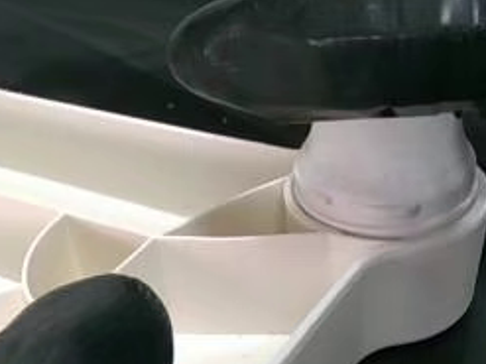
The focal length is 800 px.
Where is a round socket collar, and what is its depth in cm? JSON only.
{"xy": [384, 217], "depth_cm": 20.0}
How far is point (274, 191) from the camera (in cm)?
22.3
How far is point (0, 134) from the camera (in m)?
0.281
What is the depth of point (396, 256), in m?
0.201
